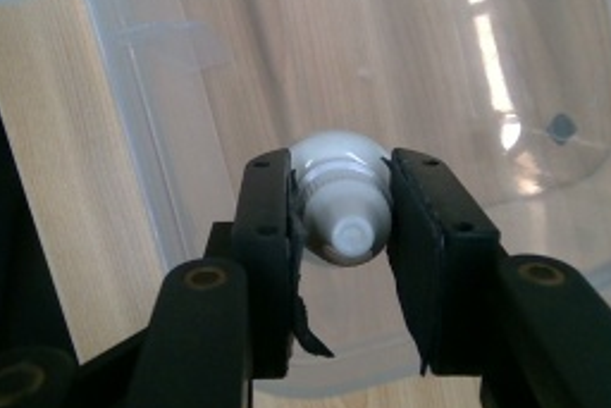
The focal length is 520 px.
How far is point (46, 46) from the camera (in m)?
0.221
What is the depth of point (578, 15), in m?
0.225
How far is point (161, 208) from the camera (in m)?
0.229
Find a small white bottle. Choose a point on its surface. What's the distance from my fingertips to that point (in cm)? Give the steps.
Where the fingertips would meet: pixel (338, 195), depth ~ 11.2 cm
Small white bottle: pixel (340, 196), depth ~ 9.5 cm
Forward = object depth - fingertip depth = 9.5 - 11.2 = -1.7 cm
Right of the fingertips ~ -0.1 cm
Down from the fingertips ~ -0.1 cm
Straight-line distance = sqrt(forward**2 + right**2 + down**2) = sqrt((-1.7)**2 + (-0.1)**2 + (-0.1)**2) = 1.7 cm
